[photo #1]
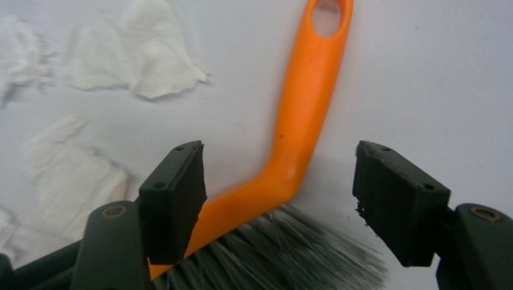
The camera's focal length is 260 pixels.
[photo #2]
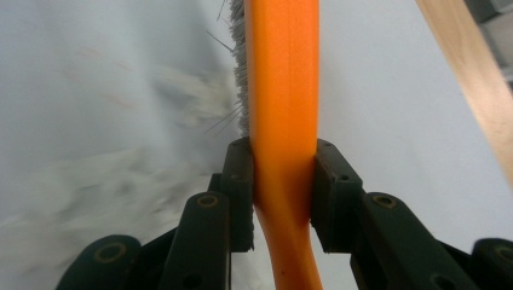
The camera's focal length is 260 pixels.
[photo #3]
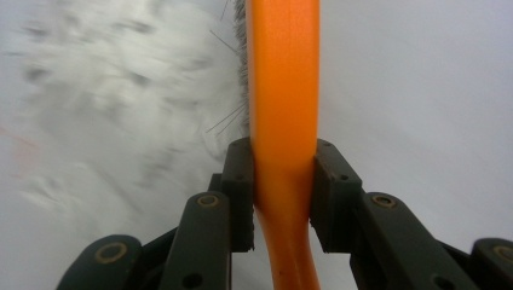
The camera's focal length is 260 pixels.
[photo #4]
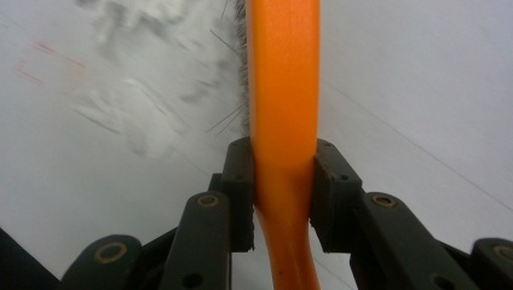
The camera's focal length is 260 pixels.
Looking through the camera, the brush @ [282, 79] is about 8.4cm away.
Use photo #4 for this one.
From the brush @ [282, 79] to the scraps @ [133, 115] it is 12.3cm.
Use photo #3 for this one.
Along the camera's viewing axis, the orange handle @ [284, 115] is 8.5cm out.
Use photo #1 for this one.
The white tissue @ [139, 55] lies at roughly 13.7cm from the camera.
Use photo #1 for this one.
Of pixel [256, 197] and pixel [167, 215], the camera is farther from pixel [256, 197].
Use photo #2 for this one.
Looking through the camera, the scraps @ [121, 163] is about 16.0cm away.
